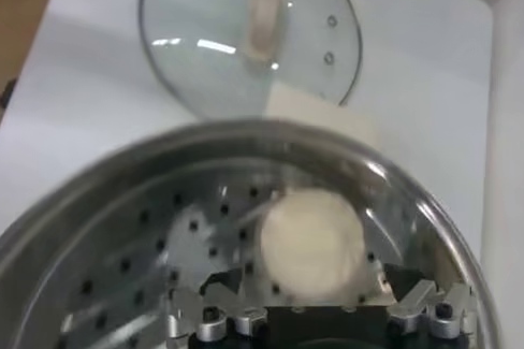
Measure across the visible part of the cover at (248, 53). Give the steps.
Physical span ≈ 27.5 cm
Edges: (147, 53), (360, 53)
Span in pixels = 360 − 147 = 213 px
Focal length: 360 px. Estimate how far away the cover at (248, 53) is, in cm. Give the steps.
Distance from the camera = focal length × physical span / span in pixels = 360 × 27.5 / 213 = 46.5 cm
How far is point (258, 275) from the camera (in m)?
0.253
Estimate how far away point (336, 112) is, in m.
0.458
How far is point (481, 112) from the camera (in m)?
0.532
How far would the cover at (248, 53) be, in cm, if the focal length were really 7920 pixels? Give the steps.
Distance from the camera = focal length × physical span / span in pixels = 7920 × 27.5 / 213 = 1022.5 cm
